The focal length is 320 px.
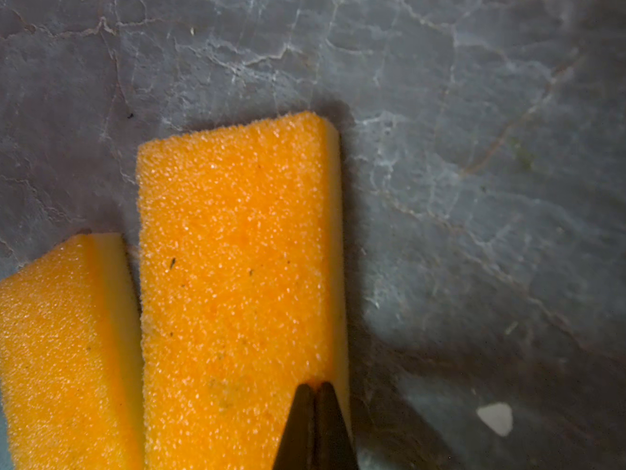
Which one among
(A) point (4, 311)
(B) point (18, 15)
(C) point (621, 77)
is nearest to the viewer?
(C) point (621, 77)

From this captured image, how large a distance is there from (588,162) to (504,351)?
0.054 meters

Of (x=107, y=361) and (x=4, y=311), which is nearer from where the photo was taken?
(x=107, y=361)

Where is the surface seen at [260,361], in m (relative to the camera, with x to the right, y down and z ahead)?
(-0.016, 0.035, 0.098)

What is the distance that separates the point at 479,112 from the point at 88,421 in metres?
0.174

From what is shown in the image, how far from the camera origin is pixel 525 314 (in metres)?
0.092

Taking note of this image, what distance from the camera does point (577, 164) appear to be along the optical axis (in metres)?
0.088

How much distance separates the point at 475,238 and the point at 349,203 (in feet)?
0.131

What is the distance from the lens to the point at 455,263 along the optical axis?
98 millimetres

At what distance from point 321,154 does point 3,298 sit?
0.163 m

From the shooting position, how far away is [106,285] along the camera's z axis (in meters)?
0.133

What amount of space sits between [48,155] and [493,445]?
228 mm

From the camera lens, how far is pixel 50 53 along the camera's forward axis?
6.60 inches

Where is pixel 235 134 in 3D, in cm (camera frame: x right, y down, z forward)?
(-2.5, -3.1, 10.2)

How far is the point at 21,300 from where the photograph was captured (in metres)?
0.142

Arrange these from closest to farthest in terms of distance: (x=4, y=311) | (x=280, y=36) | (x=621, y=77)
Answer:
1. (x=621, y=77)
2. (x=280, y=36)
3. (x=4, y=311)

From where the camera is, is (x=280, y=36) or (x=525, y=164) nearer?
(x=525, y=164)

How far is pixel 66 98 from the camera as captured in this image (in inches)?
6.40

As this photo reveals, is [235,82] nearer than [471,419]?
No

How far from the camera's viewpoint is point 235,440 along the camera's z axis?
0.330 feet

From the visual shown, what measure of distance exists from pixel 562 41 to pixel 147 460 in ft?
0.599

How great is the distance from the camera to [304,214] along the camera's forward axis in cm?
9.4

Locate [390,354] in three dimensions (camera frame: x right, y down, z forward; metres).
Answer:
(0.025, 0.036, 0.105)
